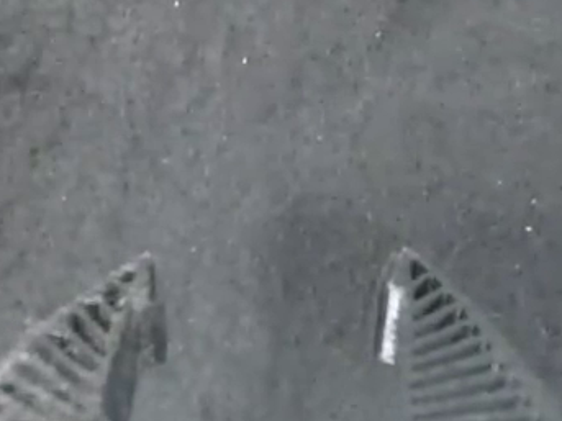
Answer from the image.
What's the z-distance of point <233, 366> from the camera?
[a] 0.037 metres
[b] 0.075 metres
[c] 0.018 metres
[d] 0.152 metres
[d] 0.152 metres
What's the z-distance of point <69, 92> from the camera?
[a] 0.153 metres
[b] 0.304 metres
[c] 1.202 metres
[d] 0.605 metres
[a] 0.153 metres
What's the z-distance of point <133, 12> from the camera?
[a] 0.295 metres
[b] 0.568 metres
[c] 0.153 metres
[c] 0.153 metres
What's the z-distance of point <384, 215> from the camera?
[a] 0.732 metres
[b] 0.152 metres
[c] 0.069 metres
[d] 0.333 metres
[b] 0.152 metres
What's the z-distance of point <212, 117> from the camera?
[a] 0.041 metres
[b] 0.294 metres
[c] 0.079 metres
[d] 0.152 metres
[d] 0.152 metres
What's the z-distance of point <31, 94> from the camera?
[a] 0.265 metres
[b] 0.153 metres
[b] 0.153 metres
